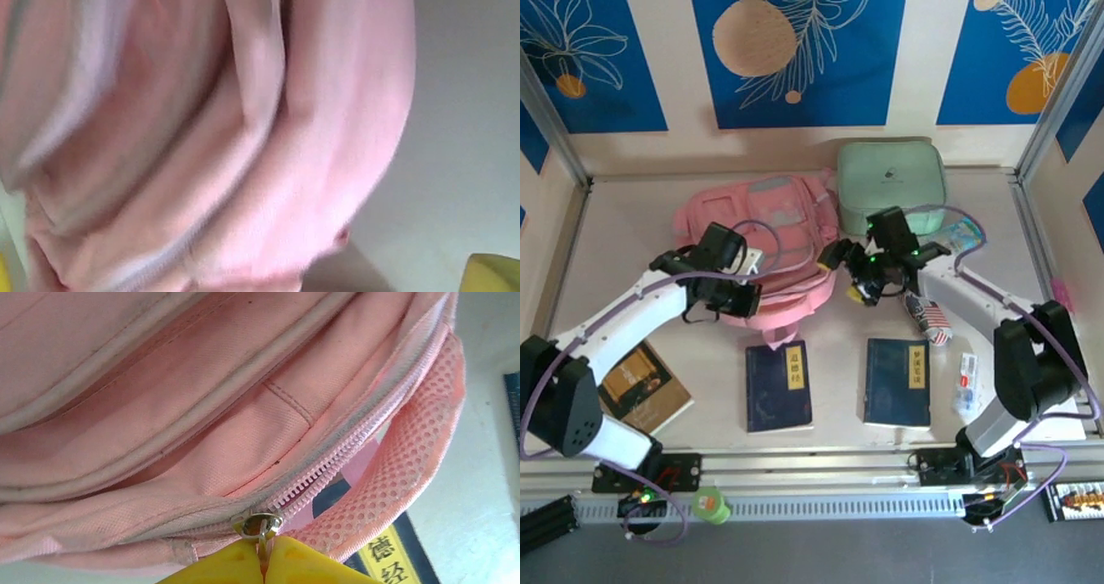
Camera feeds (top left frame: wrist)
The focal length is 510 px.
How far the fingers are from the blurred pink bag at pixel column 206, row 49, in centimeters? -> About 7.6 centimeters.
